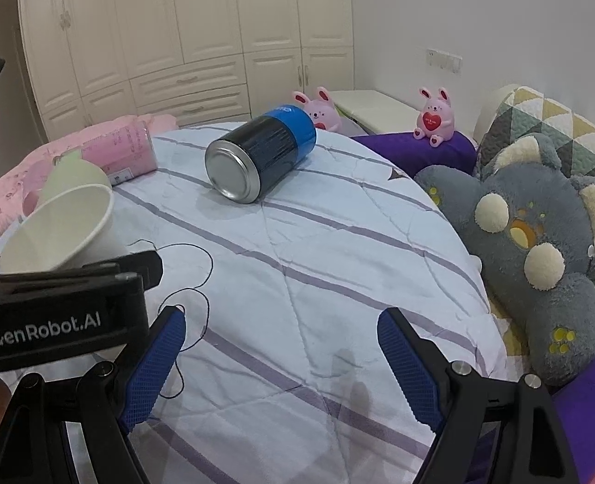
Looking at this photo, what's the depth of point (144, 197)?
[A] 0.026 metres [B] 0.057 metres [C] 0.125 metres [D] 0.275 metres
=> [D]
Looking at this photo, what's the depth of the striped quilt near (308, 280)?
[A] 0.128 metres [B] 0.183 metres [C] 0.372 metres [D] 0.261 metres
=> [B]
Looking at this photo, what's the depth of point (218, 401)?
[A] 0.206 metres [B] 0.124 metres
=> [B]
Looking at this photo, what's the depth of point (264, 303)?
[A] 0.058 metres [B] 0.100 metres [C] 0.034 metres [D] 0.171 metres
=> [D]
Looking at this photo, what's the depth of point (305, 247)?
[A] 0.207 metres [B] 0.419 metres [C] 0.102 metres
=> [A]
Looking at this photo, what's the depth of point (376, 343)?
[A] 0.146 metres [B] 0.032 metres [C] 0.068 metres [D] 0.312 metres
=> [A]
